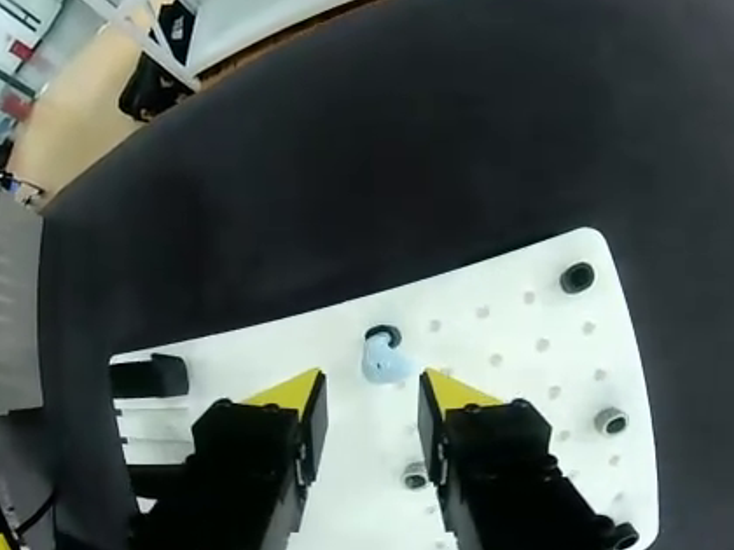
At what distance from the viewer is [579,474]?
0.387 feet

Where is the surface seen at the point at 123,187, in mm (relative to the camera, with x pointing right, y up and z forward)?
(-195, 64, 242)

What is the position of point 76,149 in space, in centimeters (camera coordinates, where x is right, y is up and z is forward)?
(-187.8, 74.2, 171.5)

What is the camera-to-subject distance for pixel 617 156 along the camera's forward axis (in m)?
0.137

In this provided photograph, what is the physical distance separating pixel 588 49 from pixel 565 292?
0.137 meters

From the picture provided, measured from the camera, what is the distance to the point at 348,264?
170mm

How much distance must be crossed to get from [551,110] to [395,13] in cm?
11.9

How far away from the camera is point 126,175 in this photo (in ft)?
0.798

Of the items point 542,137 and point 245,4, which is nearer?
point 542,137

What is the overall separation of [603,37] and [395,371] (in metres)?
0.210

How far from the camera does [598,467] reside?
0.380 ft

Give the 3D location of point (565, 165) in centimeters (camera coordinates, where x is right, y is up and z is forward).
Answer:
(9.0, 4.9, 14.5)

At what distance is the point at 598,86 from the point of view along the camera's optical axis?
144 mm

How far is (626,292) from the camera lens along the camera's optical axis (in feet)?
0.421

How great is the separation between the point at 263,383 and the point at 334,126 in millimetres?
137

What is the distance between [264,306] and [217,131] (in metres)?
0.123

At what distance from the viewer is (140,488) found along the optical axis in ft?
0.512

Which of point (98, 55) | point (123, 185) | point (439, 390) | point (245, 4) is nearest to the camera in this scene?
point (439, 390)

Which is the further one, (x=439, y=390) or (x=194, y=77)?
(x=194, y=77)

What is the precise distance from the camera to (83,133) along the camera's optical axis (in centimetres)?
171.9

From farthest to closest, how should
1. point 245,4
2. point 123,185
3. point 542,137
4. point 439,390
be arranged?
point 245,4 → point 123,185 → point 542,137 → point 439,390
